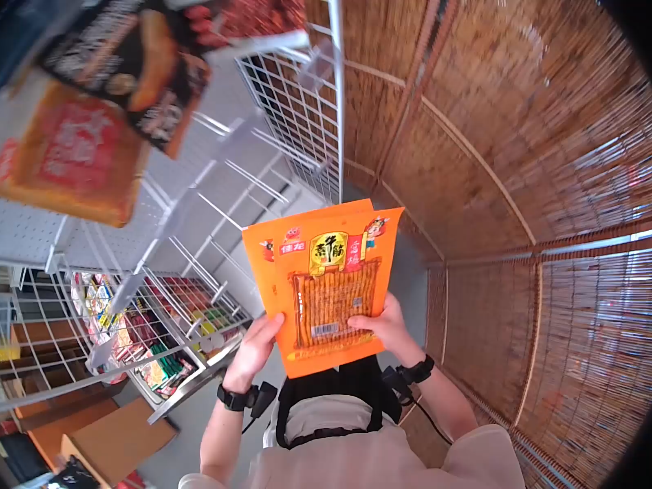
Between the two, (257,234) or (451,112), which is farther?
(451,112)

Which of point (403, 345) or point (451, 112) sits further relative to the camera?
point (451, 112)

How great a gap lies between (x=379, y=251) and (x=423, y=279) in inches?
52.92

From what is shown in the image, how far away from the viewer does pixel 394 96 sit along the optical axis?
23.10 inches

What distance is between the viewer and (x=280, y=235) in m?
0.28

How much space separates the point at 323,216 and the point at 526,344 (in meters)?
0.66

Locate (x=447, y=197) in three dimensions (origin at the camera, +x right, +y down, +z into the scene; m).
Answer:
(0.412, -0.156, 0.766)

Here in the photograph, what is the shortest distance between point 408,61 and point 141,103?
0.54 meters

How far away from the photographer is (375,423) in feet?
1.29

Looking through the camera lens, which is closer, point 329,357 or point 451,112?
point 329,357

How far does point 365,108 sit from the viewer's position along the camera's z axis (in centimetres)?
70.8

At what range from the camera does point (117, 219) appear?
0.808 feet

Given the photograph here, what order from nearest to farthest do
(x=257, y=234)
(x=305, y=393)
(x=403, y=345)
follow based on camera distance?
(x=257, y=234) < (x=403, y=345) < (x=305, y=393)

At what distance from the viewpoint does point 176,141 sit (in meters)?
0.26

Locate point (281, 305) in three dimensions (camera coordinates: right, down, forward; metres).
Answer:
(-0.061, 0.084, 0.332)

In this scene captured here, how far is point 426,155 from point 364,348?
1.919 feet

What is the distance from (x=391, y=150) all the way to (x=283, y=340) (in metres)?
0.78

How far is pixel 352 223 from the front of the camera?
30.8 cm

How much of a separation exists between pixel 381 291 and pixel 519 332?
524mm

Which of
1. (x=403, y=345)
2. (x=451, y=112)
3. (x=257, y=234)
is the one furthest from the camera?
(x=451, y=112)

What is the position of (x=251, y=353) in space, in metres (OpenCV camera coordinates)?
(-0.102, 0.153, 0.316)

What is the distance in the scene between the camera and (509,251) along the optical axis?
0.58m

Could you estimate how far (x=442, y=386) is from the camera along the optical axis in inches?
14.34
